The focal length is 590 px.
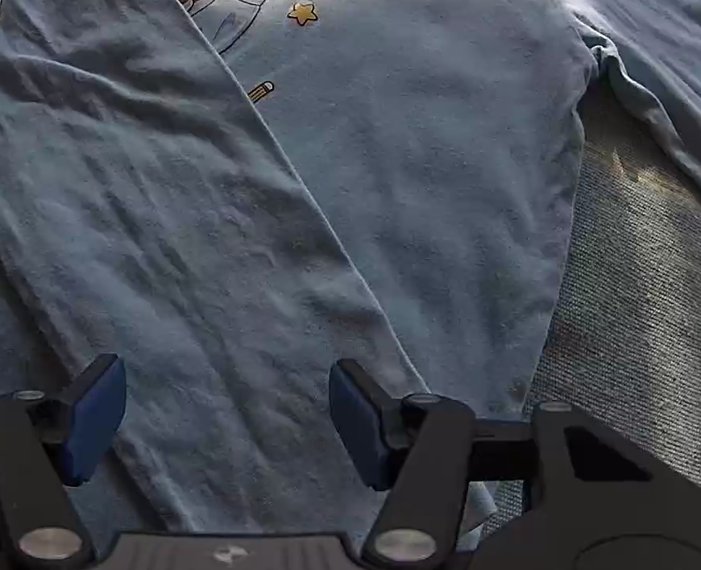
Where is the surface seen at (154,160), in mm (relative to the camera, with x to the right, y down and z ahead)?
(-66, -42, 193)

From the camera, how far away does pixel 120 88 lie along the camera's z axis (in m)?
0.20

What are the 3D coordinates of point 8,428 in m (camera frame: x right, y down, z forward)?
(-0.050, 0.023, 0.078)

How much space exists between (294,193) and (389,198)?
0.102 feet

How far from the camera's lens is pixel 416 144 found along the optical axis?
20.1 centimetres

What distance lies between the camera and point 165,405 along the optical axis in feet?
0.57

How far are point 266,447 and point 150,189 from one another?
9.2 centimetres

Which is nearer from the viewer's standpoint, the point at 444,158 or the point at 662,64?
the point at 444,158

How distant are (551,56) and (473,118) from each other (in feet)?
0.14

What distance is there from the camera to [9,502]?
0.198 ft

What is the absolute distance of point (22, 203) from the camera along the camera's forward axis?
0.18m

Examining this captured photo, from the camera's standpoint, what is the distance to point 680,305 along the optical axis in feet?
0.66

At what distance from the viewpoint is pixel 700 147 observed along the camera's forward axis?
215 millimetres

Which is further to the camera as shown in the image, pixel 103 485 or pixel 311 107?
pixel 311 107

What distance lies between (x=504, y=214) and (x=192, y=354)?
11.1cm

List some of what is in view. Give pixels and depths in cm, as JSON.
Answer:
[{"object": "bedspread", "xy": [653, 364], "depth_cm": 19.6}, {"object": "shirt", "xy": [411, 64], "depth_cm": 20.9}]

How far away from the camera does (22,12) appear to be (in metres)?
0.21

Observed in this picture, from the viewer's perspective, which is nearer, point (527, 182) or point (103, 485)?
point (103, 485)
